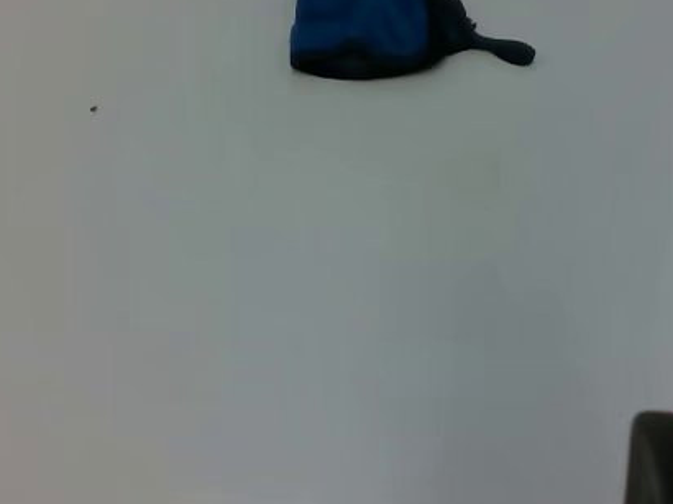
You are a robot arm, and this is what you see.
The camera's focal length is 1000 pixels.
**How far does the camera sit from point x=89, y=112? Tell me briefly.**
The camera is separated from point x=89, y=112 by 23.4 inches.

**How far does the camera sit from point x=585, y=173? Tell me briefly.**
The camera is separated from point x=585, y=173 by 22.0 inches.

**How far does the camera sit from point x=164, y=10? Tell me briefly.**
The camera is separated from point x=164, y=10 by 24.9 inches.

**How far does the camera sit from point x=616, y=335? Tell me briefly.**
The camera is separated from point x=616, y=335 by 20.1 inches.

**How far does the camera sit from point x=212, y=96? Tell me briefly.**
The camera is separated from point x=212, y=96 by 23.5 inches.

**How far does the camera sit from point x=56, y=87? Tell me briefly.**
The camera is separated from point x=56, y=87 by 23.8 inches.

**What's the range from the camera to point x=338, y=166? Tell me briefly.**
The z-distance from the camera to point x=338, y=166 is 22.4 inches.

